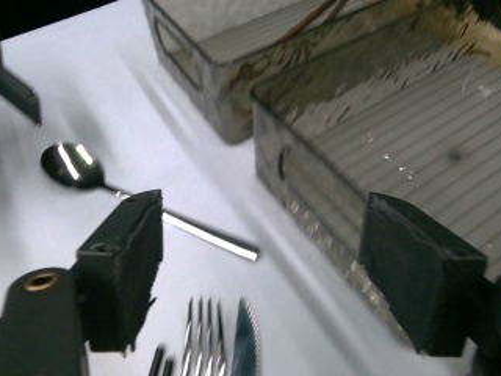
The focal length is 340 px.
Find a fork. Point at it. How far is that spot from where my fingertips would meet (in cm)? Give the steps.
Where the fingertips would meet: pixel (255, 208), depth ≈ 11.2 cm
Fork: pixel (204, 353), depth ≈ 18.6 cm
Ahead = object depth - fingertip depth = 18.6 - 11.2 = 7.4 cm
Right of the fingertips ≈ -2.2 cm
Down from the fingertips ≈ 8.4 cm
Distance = √(ahead² + right² + down²) = √(7.4² + (-2.2)² + 8.4²) = 11.4 cm
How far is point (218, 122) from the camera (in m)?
0.265
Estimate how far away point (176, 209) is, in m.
0.245
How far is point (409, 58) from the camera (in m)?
0.268
